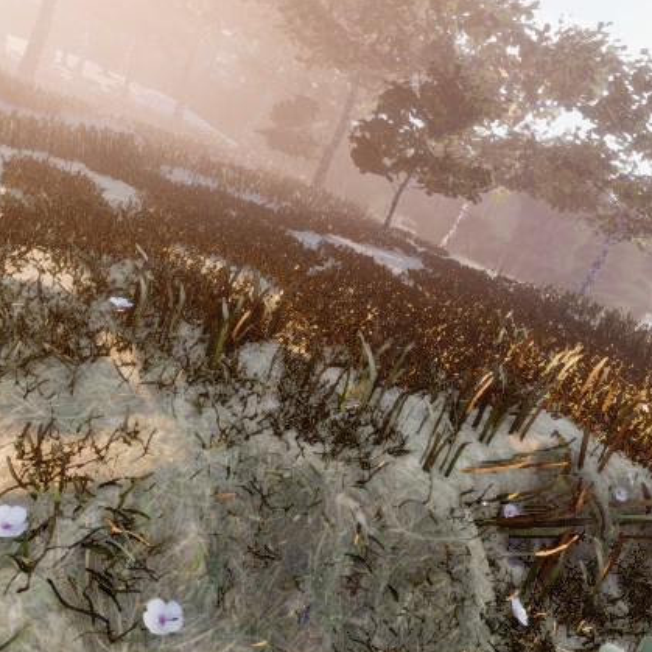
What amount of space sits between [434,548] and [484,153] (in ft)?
141

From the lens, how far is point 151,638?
12.3 feet

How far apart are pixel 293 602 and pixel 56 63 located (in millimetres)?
87661

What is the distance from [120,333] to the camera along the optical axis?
236 inches

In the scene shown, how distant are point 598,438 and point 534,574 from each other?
392cm

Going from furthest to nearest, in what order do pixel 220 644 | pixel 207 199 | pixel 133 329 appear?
pixel 207 199 → pixel 133 329 → pixel 220 644

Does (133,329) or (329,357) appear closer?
(133,329)

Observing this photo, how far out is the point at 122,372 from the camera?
222 inches

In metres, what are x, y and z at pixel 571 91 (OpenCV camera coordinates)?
(19.77, -19.23, 41.16)

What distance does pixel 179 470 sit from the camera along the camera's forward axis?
4.65 metres

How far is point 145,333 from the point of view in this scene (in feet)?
22.2

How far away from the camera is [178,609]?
392 cm

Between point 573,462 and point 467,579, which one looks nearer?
point 467,579

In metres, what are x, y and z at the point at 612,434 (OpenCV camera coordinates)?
(5.52, 2.08, 10.40)

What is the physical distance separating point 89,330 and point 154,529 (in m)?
2.76

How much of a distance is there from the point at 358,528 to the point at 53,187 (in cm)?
1090

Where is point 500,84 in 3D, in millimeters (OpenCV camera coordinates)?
(14584, -20566, 42374)

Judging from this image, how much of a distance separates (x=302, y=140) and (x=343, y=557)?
4246 centimetres

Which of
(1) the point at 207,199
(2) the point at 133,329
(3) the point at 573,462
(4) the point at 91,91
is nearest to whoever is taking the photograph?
(2) the point at 133,329

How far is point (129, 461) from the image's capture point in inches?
173

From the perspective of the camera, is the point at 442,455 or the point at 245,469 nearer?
the point at 245,469

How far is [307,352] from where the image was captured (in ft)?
25.0

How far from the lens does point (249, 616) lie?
470cm
